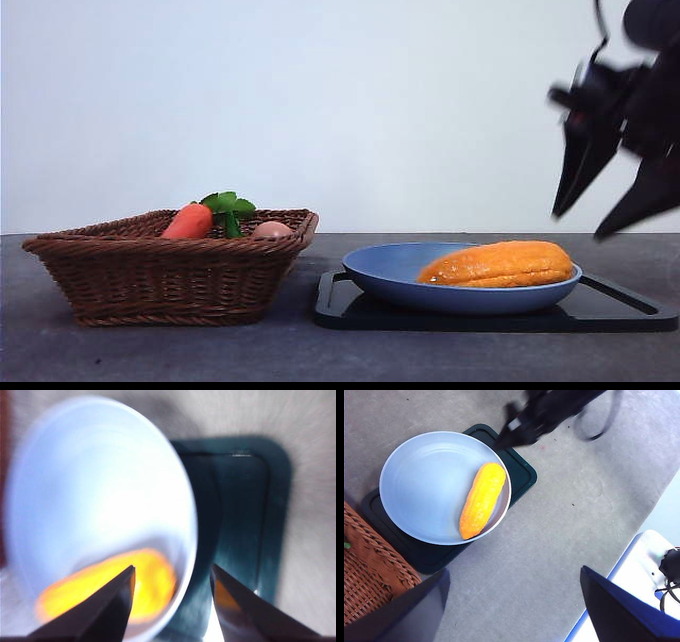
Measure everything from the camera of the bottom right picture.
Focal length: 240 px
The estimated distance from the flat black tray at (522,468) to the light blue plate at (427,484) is 17.5cm.
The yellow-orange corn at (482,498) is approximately 4.6cm in width.
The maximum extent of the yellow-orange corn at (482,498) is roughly 13.3cm.
